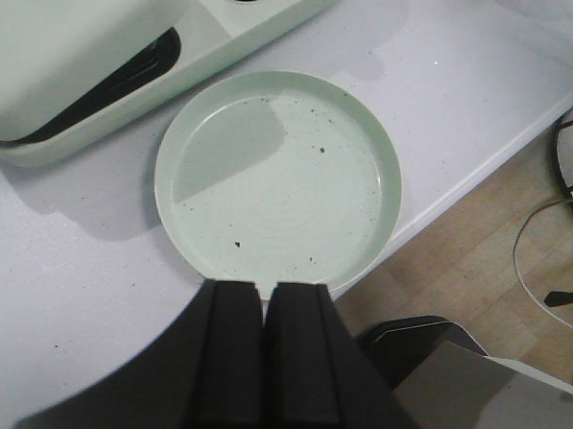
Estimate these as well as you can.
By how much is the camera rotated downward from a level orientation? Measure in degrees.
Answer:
70°
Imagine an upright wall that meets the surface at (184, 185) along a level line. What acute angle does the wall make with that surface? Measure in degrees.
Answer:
88°
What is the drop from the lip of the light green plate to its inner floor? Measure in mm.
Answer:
15 mm
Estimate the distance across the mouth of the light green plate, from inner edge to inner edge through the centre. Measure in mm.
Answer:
170 mm
